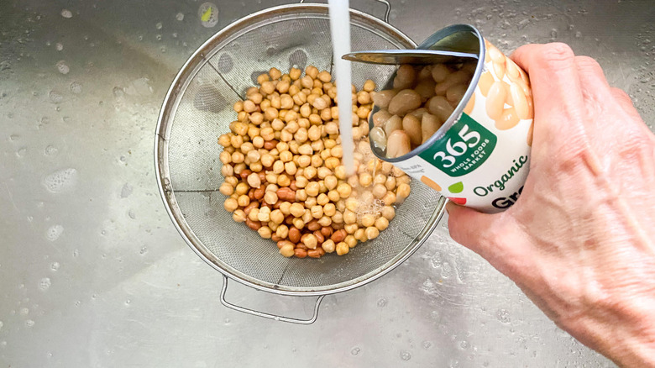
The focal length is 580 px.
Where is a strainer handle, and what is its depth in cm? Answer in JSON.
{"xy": [265, 313], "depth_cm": 47.1}
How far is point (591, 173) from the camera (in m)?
0.282
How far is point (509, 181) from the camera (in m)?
0.284
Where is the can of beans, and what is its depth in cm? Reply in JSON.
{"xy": [465, 125], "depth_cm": 25.2}
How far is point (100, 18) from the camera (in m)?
0.545
